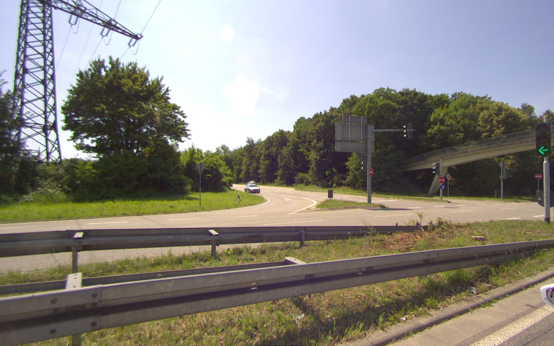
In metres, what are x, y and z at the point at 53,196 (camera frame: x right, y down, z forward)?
(-13.83, 1.28, 17.42)

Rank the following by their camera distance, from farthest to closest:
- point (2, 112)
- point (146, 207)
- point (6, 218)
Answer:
1. point (2, 112)
2. point (146, 207)
3. point (6, 218)

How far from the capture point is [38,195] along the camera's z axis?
16916 millimetres

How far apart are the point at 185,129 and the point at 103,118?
6.99 m

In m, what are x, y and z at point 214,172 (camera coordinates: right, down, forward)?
(-8.05, -0.28, 35.39)

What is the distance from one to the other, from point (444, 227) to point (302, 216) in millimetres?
6265

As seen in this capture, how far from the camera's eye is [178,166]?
2561cm

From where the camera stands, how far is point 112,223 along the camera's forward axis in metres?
10.5

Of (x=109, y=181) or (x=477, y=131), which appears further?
(x=477, y=131)

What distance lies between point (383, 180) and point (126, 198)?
42.0 m

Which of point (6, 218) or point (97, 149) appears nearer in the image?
point (6, 218)

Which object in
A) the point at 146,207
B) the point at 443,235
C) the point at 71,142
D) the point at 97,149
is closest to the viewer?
the point at 443,235

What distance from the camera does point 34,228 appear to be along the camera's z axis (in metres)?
9.20

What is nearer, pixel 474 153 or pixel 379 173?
pixel 474 153

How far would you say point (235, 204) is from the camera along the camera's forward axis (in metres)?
21.4

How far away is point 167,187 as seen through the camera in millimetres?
24537

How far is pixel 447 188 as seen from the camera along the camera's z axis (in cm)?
4501

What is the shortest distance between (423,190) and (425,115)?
576 inches

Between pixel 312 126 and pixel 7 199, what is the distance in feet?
195

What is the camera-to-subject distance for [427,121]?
166 ft

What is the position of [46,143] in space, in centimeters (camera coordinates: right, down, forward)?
(-2188, -287, 2676)

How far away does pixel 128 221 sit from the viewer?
36.1 ft

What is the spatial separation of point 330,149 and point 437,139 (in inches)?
849
